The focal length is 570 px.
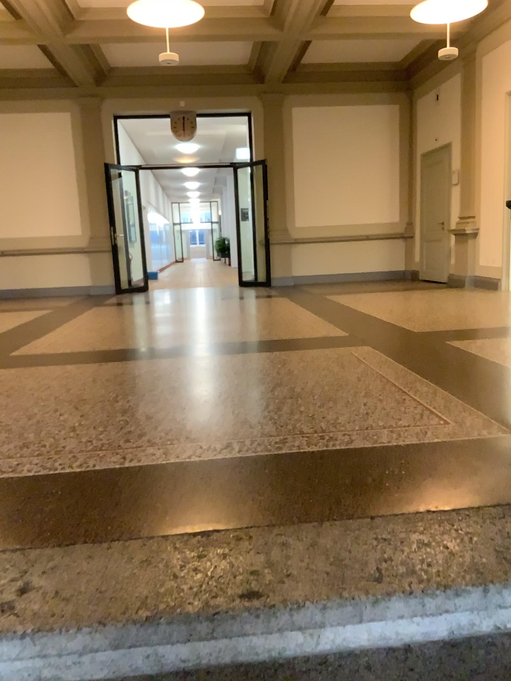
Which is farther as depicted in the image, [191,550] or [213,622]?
[191,550]

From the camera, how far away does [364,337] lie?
4.33 metres

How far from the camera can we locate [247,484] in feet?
6.18

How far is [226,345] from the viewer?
4266mm

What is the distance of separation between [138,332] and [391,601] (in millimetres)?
3861

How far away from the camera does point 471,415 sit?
2.50m

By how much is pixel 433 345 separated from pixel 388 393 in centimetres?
119

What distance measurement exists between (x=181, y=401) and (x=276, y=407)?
1.64 feet

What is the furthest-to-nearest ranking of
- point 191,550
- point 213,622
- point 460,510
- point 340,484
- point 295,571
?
1. point 340,484
2. point 460,510
3. point 191,550
4. point 295,571
5. point 213,622

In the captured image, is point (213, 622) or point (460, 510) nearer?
point (213, 622)

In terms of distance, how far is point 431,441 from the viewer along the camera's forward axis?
2203mm

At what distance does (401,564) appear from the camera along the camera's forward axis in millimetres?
1400

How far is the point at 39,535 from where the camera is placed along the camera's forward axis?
1.60m

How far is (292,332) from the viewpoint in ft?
15.3

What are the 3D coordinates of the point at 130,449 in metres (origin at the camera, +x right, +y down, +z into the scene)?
(-0.49, 0.46, 2.23)

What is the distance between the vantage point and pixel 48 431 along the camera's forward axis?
252 centimetres

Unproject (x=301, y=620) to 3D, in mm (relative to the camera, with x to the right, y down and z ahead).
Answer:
(103, 639, 1268)

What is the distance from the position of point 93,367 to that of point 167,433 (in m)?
1.54

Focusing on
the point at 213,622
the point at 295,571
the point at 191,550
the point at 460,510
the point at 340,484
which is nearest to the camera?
the point at 213,622

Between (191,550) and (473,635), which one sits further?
(191,550)

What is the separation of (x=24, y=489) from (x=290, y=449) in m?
0.95

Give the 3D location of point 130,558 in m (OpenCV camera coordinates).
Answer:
(-0.32, 0.58, 1.46)

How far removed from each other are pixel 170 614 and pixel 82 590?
0.77ft
